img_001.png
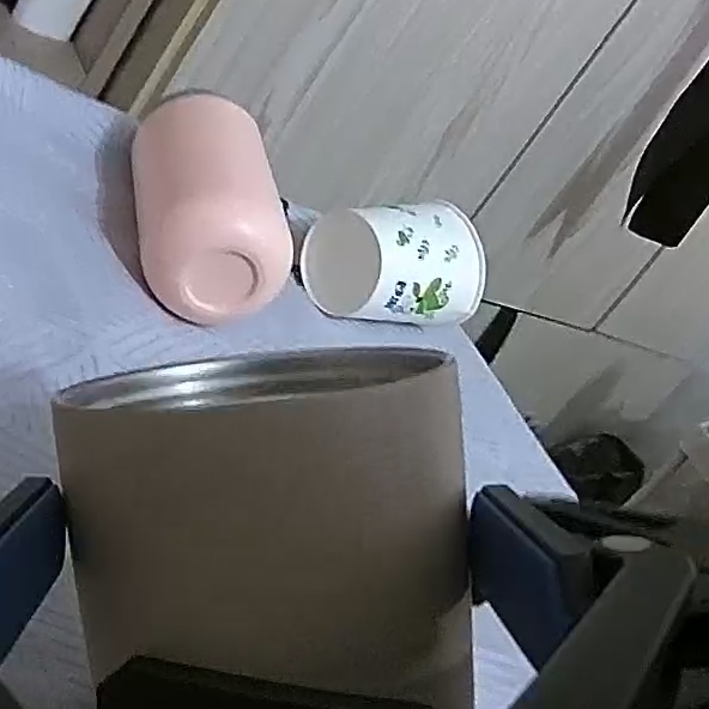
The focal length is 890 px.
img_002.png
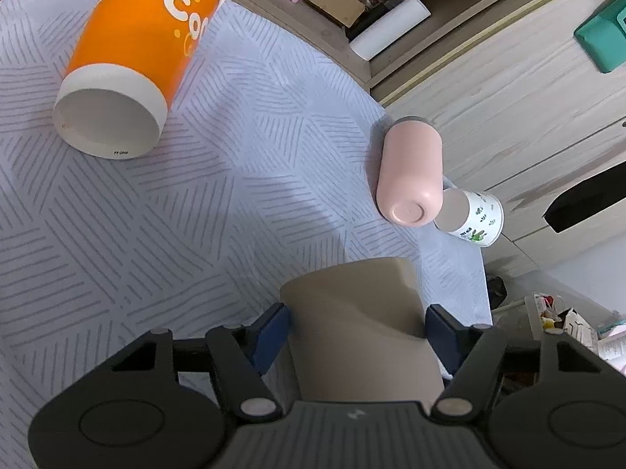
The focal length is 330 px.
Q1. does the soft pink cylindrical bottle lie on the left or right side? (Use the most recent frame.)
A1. Right

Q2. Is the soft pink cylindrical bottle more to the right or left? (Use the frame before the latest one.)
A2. Left

